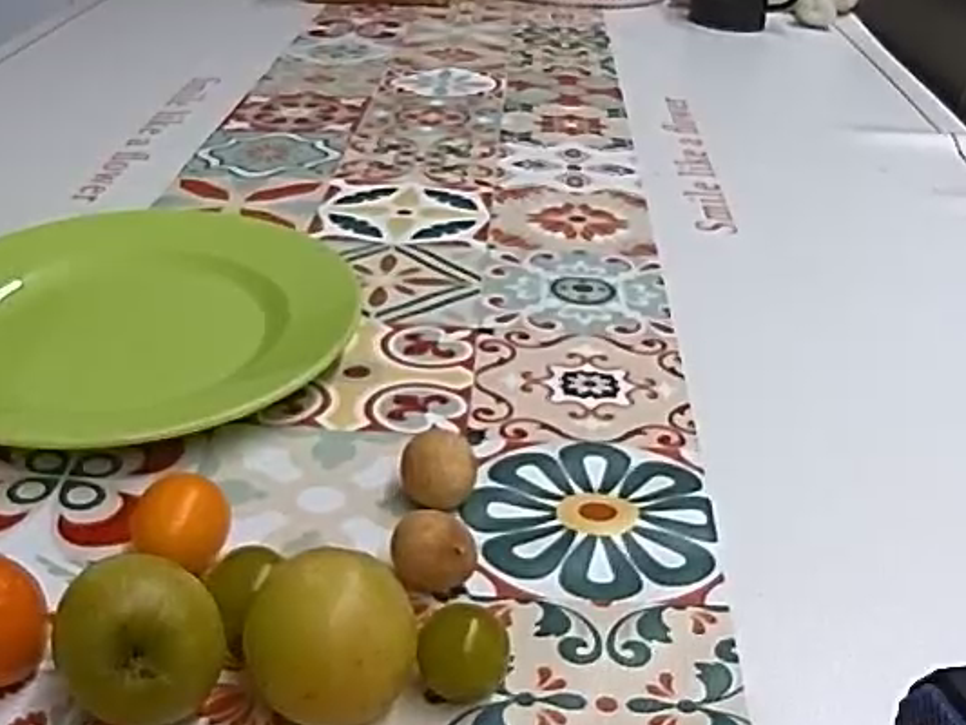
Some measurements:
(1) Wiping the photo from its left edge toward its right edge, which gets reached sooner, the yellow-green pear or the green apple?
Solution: the green apple
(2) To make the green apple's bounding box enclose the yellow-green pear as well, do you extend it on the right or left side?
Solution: right
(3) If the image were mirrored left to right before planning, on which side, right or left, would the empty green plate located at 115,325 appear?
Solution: right
